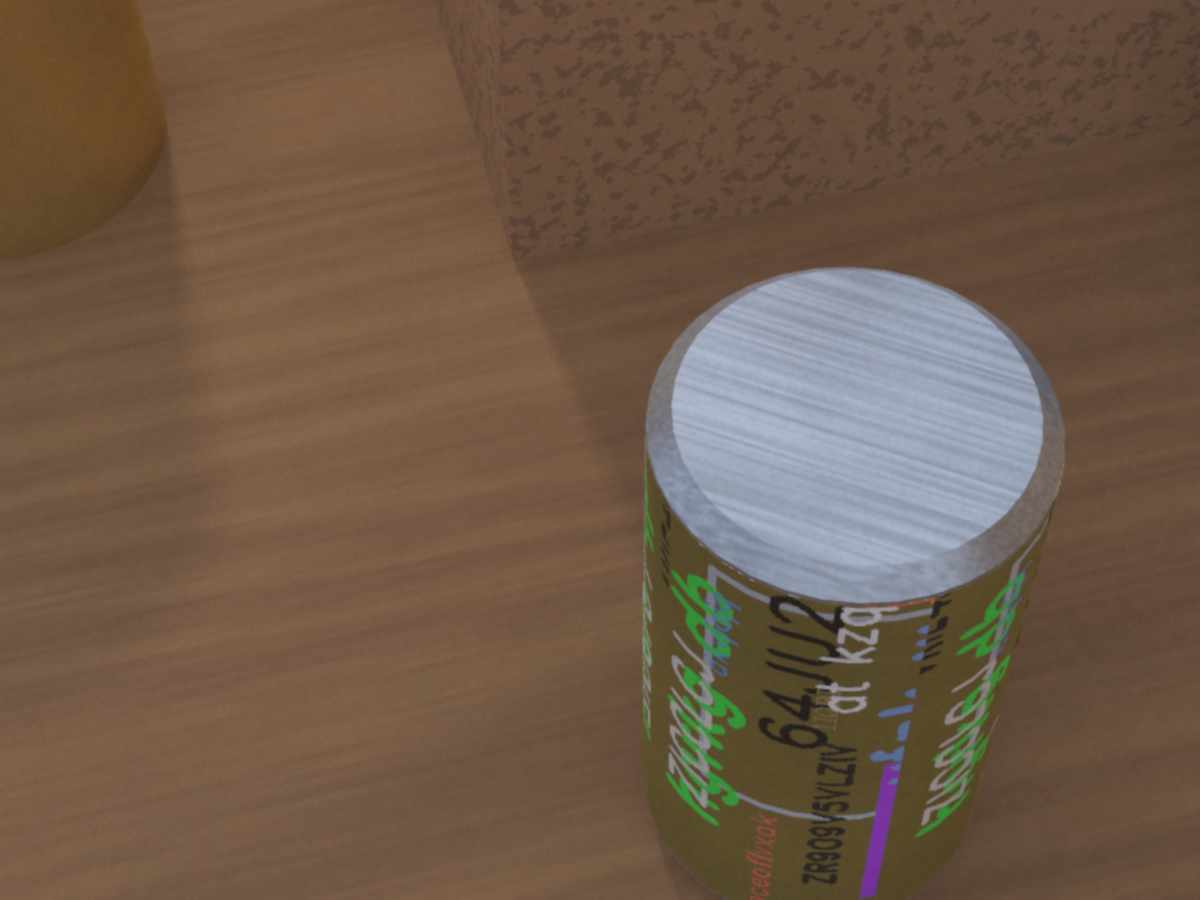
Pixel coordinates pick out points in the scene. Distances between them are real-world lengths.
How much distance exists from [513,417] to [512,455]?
0.034 feet

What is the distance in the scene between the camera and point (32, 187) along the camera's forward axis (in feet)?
1.715

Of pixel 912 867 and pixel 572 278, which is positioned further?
pixel 572 278

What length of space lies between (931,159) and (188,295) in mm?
179

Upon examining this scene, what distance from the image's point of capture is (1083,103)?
544 millimetres

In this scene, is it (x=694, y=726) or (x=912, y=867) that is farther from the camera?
(x=912, y=867)

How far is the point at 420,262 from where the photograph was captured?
537mm

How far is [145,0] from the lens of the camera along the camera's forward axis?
59.0 cm

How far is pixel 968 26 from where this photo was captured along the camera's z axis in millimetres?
513

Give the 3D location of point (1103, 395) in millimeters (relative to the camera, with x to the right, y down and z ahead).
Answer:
(113, -12, 512)

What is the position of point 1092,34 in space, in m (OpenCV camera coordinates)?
(0.113, -0.096, 0.525)

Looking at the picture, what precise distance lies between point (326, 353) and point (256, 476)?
37 millimetres

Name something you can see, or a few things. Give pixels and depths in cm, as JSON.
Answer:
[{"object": "can", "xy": [836, 578], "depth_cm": 34.1}]

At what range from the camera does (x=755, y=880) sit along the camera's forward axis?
423 millimetres

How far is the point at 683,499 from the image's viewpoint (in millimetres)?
350

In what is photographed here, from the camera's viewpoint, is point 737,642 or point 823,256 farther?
point 823,256

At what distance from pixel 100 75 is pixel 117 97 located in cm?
1.0

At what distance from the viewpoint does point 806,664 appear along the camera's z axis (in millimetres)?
357
